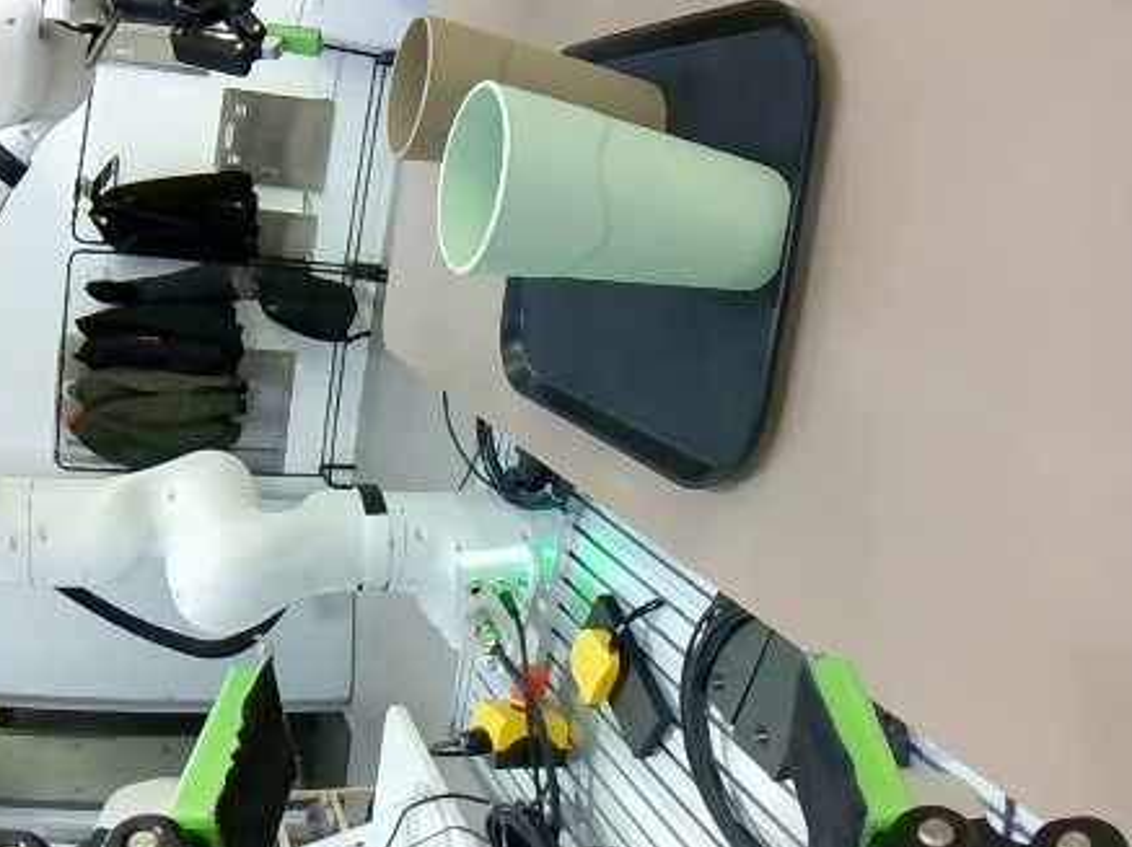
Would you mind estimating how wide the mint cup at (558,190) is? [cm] 7.5 cm
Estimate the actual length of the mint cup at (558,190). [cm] 17.1 cm
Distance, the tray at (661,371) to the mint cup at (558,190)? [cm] 19.6 cm
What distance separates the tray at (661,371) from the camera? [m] 0.555 m
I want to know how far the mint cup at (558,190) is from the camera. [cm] 38.5 cm
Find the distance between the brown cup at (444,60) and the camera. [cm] 49.0 cm
